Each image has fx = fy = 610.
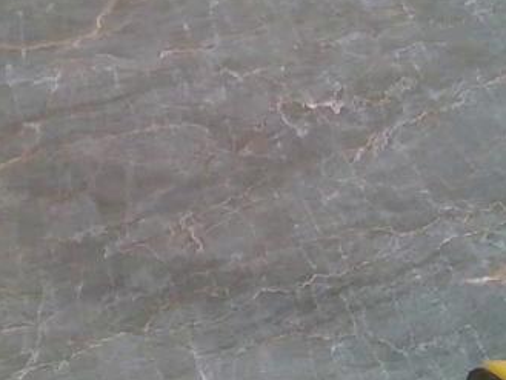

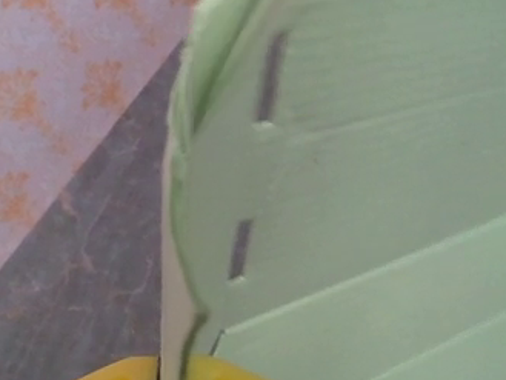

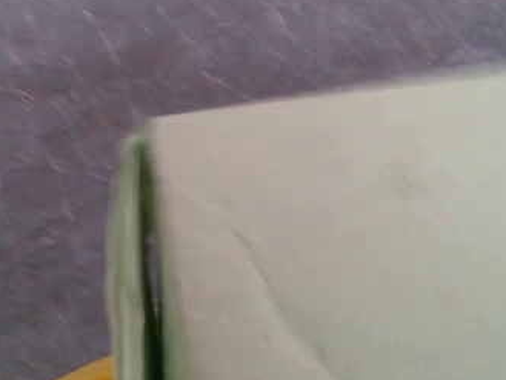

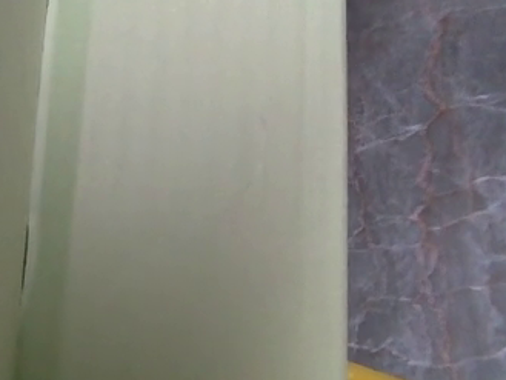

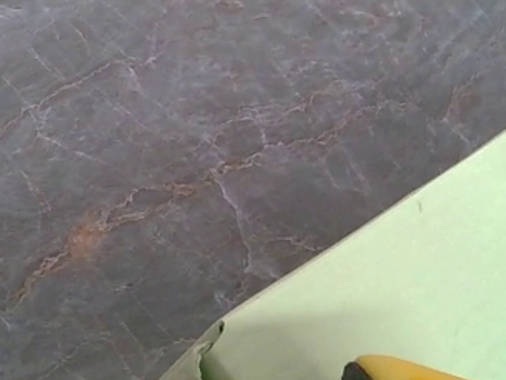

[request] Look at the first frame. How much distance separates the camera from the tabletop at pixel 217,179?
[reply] 32.8 cm
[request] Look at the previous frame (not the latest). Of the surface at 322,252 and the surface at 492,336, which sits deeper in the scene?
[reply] the surface at 492,336
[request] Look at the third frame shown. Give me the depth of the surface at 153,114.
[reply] 18.0 cm
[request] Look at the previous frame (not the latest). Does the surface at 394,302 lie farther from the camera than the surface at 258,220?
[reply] yes
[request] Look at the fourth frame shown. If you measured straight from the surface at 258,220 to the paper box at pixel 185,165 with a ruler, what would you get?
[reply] 0.9 cm
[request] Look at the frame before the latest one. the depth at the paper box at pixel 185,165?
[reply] 6.1 cm
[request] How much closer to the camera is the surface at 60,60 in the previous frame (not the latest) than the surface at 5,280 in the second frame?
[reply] 44.5 cm
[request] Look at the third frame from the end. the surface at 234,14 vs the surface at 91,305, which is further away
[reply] the surface at 234,14
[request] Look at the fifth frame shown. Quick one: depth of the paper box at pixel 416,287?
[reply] 11.9 cm
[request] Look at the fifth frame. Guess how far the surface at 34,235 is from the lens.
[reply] 19.6 cm
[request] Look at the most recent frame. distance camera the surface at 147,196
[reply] 22.4 cm
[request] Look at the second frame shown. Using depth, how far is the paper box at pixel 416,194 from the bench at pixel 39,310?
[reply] 38.7 cm
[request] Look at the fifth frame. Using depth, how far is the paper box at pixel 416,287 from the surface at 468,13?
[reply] 32.8 cm
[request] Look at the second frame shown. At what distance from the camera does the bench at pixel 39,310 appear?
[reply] 47.5 cm
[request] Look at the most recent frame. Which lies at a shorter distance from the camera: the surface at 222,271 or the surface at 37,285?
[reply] the surface at 37,285
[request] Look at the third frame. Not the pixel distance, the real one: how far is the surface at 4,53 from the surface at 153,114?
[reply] 4.7 cm
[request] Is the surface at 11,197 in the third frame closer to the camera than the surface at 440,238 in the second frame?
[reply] yes
